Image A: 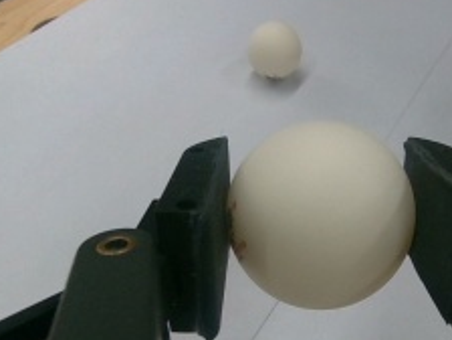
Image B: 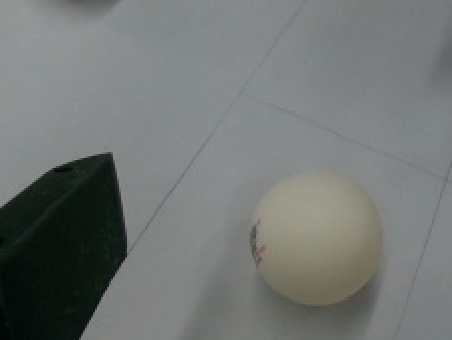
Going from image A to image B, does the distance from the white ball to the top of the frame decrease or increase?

increase

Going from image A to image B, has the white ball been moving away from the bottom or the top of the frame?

the top

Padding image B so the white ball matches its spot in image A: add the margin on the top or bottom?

bottom

